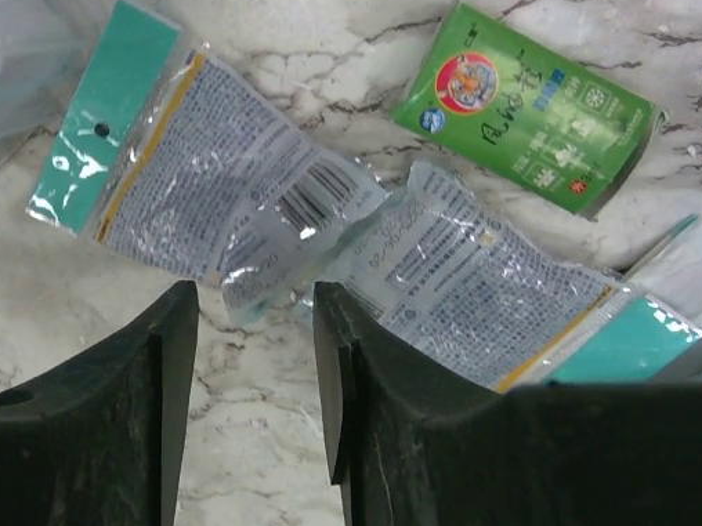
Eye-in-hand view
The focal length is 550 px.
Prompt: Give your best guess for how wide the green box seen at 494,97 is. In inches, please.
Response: 1.2 inches

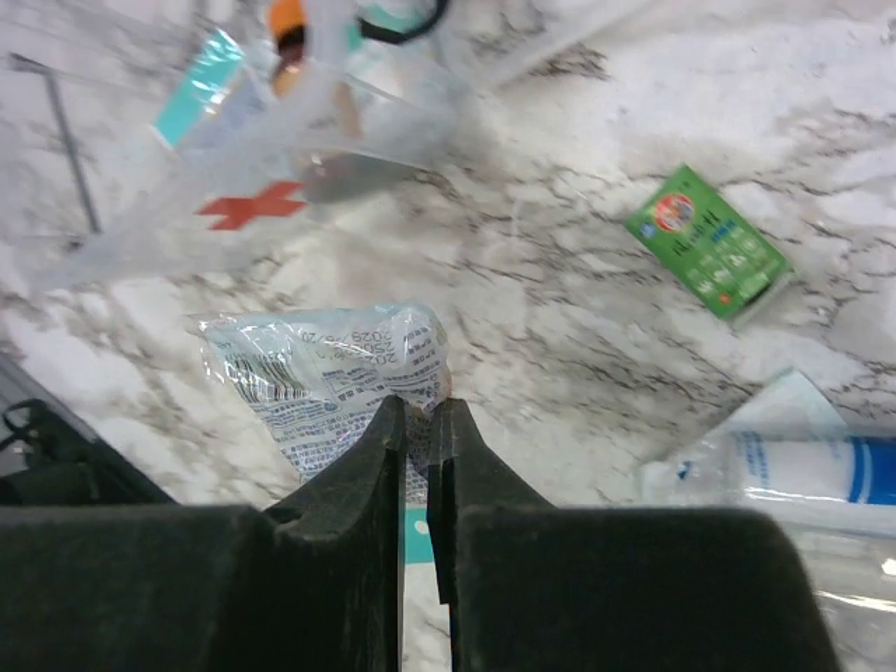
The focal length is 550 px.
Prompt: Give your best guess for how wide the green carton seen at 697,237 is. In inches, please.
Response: 1.3 inches

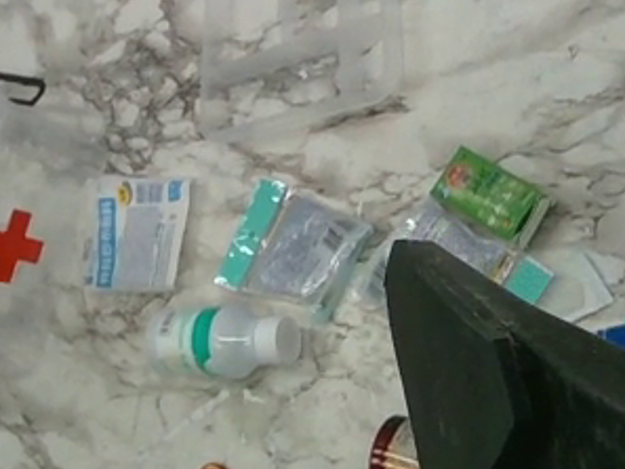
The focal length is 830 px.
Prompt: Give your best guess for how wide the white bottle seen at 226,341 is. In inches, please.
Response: 1.7 inches

